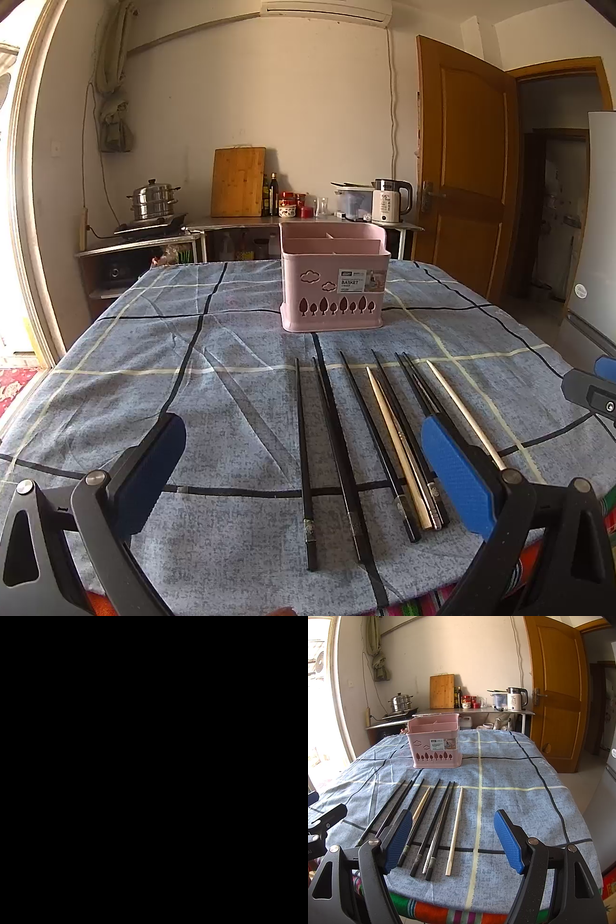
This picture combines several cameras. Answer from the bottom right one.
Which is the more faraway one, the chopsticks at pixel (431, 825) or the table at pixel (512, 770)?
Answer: the table
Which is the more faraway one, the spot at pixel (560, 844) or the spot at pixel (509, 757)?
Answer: the spot at pixel (509, 757)
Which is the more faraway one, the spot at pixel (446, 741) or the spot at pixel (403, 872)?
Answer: the spot at pixel (446, 741)
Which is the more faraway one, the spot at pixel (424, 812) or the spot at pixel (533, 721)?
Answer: the spot at pixel (533, 721)
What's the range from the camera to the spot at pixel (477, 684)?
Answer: approximately 155.1 centimetres
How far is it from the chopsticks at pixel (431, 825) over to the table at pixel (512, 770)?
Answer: approximately 25.9 centimetres
